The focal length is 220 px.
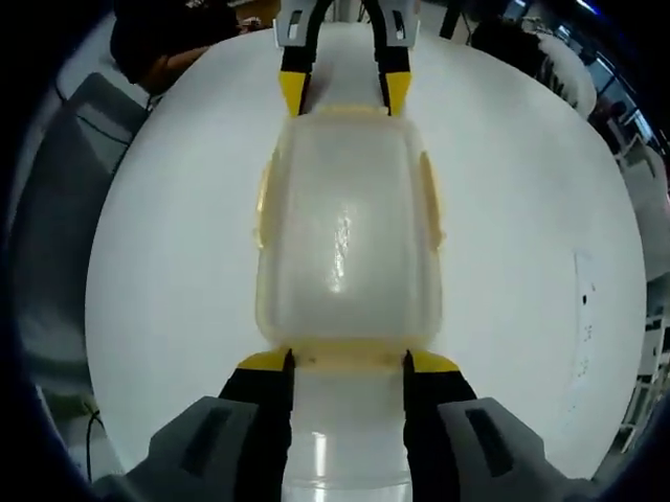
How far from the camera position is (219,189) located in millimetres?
150

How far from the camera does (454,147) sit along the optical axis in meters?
0.161

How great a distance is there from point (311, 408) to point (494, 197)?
0.210 meters

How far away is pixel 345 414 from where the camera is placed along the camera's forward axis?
0.374 ft

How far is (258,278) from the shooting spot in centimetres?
13.4

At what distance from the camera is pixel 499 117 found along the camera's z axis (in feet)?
0.593

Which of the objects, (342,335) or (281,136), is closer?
(342,335)

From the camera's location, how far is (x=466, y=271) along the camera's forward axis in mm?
134

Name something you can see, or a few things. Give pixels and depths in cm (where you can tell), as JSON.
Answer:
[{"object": "container", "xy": [345, 230], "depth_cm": 14.3}, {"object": "person", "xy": [158, 42]}]

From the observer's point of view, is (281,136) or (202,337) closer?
(202,337)

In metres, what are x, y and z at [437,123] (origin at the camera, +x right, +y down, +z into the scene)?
(0.087, -0.123, 0.168)

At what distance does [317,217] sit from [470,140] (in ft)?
0.533

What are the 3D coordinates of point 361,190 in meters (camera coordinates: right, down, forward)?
(0.013, -0.046, 0.153)

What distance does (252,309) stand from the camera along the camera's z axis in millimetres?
130

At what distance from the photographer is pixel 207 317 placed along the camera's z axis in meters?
0.127

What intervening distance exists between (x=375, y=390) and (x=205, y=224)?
0.543 feet

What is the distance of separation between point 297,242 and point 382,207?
6.3 cm
